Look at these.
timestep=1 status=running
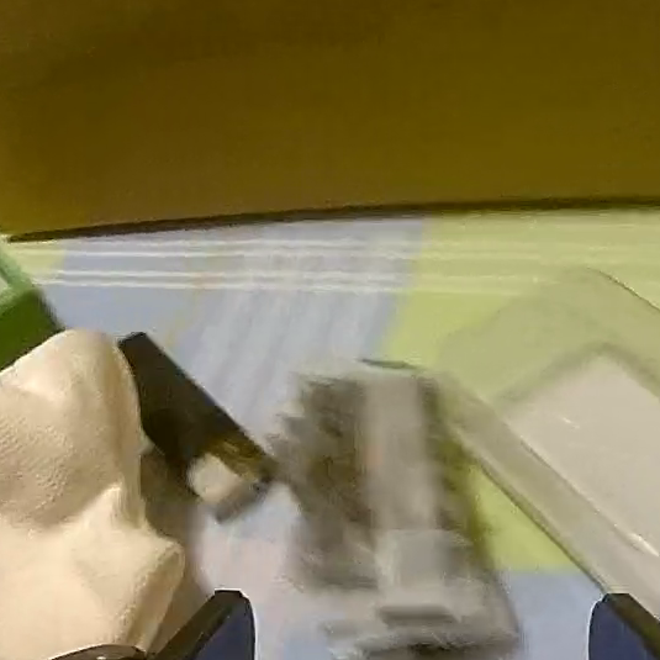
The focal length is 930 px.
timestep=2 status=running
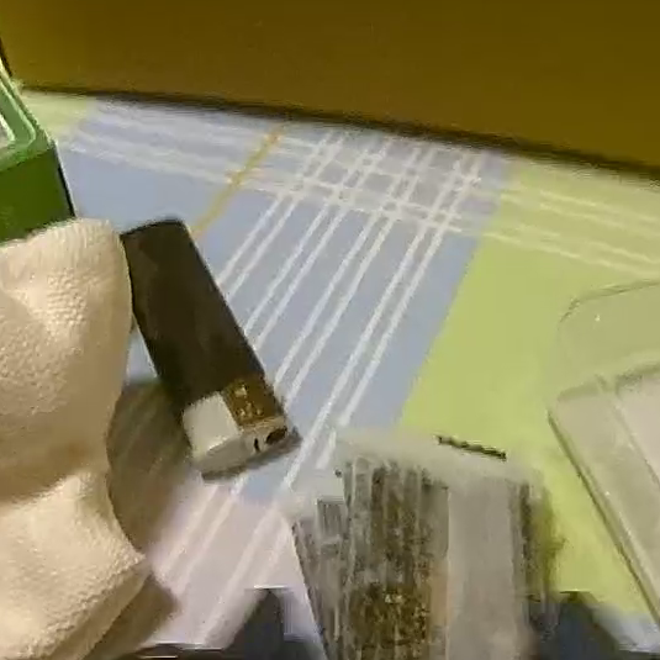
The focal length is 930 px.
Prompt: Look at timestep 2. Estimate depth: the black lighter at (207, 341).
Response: 8.4 inches.

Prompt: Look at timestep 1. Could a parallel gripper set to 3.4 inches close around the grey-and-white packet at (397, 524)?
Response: Yes.

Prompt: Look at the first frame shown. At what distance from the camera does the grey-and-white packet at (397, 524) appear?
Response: 8.2 inches.

